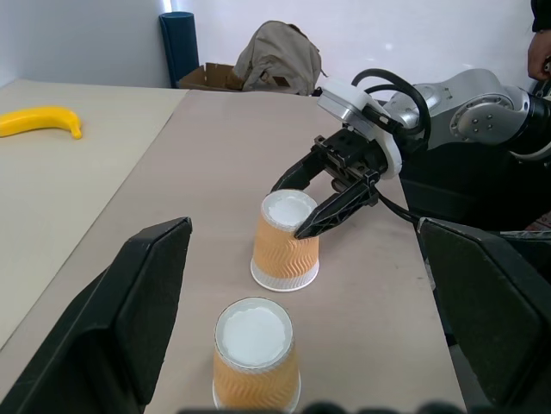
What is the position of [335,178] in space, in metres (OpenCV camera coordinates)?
(0.062, -0.031, 0.359)

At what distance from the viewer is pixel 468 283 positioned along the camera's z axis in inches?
3.11

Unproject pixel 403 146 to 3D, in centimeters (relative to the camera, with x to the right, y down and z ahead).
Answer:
(11.7, -5.8, 31.3)

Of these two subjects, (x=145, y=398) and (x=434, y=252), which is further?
(x=434, y=252)

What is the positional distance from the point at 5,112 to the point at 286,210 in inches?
24.32

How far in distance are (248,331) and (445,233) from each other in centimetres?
15.5

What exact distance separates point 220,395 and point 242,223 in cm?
20.5

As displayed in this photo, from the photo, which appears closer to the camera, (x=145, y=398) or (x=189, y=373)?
(x=145, y=398)

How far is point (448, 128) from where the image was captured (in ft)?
1.059

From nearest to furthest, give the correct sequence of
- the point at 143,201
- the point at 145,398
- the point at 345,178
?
the point at 145,398, the point at 345,178, the point at 143,201

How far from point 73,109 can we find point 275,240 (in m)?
0.544

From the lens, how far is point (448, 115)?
0.312 m

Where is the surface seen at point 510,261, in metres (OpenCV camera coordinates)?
(0.049, 0.011, 0.070)

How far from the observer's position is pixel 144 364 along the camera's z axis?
0.223 ft

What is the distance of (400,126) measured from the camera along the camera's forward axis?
0.947ft

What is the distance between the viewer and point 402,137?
30.1 centimetres

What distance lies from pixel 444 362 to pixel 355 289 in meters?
0.097

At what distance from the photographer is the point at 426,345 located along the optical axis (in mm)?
289

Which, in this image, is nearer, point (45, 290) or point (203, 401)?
point (203, 401)

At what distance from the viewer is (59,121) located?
0.561 m

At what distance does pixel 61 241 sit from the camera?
37.8cm

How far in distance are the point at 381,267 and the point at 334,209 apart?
107mm

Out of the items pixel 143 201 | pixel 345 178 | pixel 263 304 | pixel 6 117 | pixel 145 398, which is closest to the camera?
pixel 145 398
